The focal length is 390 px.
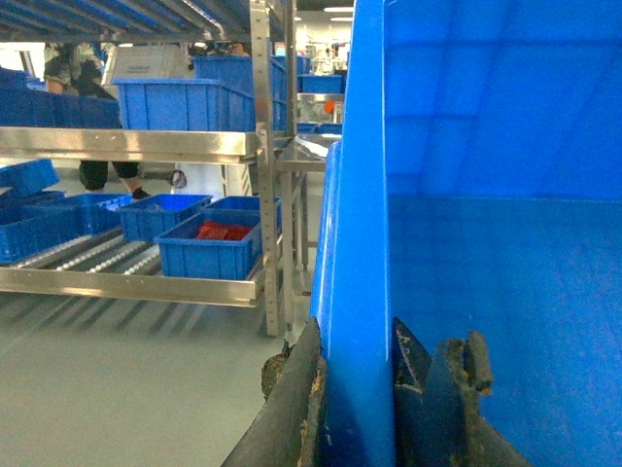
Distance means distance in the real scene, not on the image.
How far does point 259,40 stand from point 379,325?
133.6 centimetres

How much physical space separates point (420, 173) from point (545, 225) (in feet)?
0.339

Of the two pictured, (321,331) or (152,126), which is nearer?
(321,331)

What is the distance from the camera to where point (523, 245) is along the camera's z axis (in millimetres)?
289

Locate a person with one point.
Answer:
(77, 68)

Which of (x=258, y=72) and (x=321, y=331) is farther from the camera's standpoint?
(x=258, y=72)

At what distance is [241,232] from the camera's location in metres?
1.803

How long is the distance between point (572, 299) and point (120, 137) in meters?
1.361

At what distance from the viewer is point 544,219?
0.987 feet

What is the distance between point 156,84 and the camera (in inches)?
48.17

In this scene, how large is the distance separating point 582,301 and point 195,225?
1.717 meters

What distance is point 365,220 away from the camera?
0.359 feet

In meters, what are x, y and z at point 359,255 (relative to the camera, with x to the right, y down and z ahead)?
(0.010, 0.003, 0.104)

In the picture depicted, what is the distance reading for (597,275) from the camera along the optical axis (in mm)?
275

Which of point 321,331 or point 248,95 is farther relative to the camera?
point 248,95

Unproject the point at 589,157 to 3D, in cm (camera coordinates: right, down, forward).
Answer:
(18.7, -6.1, 27.7)

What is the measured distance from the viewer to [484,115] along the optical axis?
0.814 feet

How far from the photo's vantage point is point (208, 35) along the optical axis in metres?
2.012

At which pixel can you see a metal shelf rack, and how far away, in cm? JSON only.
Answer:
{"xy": [126, 145], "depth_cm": 128.3}
